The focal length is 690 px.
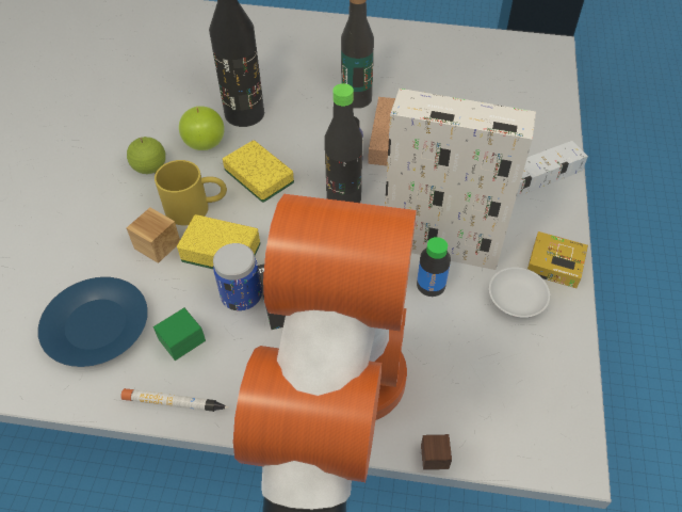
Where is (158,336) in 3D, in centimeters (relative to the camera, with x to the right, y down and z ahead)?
(-26.2, 11.6, 100.1)

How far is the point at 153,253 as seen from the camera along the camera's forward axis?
42.81 inches

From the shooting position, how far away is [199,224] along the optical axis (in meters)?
1.104

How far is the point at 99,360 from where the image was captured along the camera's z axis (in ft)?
3.230

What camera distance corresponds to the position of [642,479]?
182.1cm

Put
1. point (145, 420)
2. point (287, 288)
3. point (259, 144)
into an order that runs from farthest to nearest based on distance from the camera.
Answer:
point (259, 144), point (145, 420), point (287, 288)

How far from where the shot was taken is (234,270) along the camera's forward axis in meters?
0.979

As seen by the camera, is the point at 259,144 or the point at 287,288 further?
the point at 259,144

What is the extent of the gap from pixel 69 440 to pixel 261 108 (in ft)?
3.796

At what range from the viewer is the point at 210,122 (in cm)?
121.4

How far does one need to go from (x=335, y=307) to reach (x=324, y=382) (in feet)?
0.210

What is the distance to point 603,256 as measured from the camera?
228.7 centimetres

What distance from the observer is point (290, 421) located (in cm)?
55.6

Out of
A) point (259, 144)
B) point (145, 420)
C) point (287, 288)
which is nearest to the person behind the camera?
point (287, 288)

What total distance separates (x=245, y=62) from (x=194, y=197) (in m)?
0.263

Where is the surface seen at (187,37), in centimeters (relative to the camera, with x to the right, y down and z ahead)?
(-32.7, -46.3, 147.7)

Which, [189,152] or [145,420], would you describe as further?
[189,152]

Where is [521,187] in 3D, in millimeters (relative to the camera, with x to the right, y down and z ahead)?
(310, -118, 1171)

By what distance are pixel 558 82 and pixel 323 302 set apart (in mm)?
1029

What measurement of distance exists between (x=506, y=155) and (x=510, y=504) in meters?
1.202

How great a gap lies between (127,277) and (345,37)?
22.04 inches

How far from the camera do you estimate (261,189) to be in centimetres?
116.4
